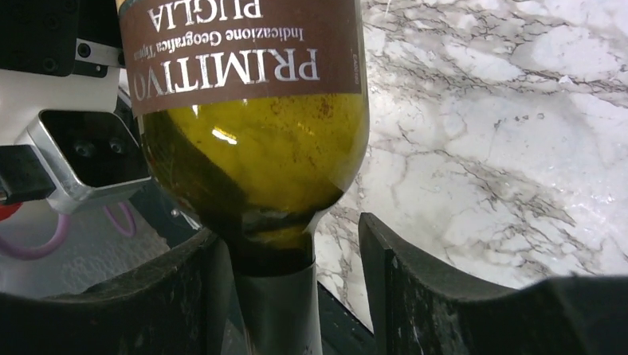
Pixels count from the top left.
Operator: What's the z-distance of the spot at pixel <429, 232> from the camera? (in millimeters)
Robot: around 352 mm
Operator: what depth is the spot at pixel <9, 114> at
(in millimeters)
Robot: around 129 mm
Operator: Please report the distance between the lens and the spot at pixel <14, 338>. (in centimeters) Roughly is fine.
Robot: around 4 cm
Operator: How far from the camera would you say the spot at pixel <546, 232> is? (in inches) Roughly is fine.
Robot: around 12 in
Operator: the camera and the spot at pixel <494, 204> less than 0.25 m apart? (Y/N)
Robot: N
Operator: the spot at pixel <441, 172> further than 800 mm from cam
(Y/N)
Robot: N
